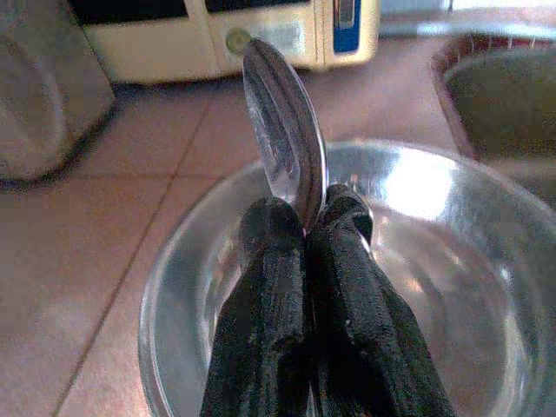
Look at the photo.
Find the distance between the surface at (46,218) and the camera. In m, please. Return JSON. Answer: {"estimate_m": 0.222}
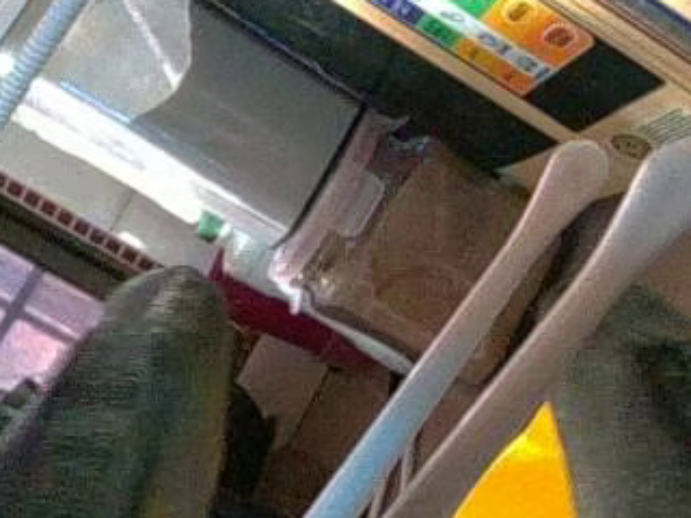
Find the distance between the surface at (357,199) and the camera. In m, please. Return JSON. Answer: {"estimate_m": 0.478}
